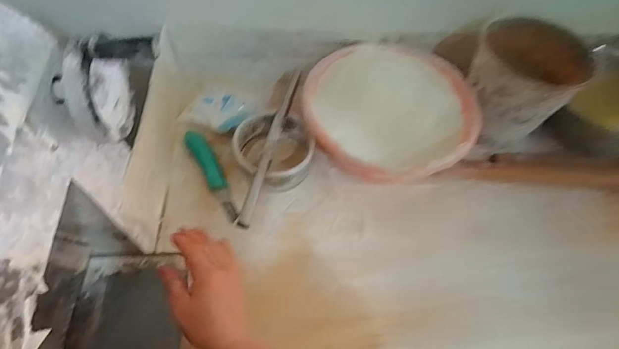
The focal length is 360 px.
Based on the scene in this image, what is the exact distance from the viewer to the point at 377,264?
1.759 feet

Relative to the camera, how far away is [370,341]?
1.564 feet

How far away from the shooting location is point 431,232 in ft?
1.811

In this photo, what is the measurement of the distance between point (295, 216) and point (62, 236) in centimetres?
30.9

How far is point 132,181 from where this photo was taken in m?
0.475

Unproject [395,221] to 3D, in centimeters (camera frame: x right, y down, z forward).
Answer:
(13.4, 7.3, 56.6)

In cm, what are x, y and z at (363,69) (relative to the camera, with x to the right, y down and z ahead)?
(9.0, -17.5, 60.9)

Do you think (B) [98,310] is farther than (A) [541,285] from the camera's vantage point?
No

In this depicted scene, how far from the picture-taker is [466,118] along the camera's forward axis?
554 mm

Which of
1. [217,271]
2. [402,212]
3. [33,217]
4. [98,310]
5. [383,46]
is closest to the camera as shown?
[33,217]

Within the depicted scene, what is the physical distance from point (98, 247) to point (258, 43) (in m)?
0.420

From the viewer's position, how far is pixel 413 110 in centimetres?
57.7

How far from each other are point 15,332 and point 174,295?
0.147 m

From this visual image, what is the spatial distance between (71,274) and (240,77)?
0.411 meters

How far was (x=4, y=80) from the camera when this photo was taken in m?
0.272

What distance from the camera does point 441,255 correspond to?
0.535 m

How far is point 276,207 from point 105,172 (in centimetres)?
25.0

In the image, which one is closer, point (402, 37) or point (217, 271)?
point (217, 271)

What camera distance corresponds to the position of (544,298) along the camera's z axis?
0.600m

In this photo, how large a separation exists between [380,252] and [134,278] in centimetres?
35.2

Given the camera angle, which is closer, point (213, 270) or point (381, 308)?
point (213, 270)

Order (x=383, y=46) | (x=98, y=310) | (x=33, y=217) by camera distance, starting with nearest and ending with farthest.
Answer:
(x=33, y=217) < (x=98, y=310) < (x=383, y=46)

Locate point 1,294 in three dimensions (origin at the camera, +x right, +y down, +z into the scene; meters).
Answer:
(-0.212, 0.083, 0.251)
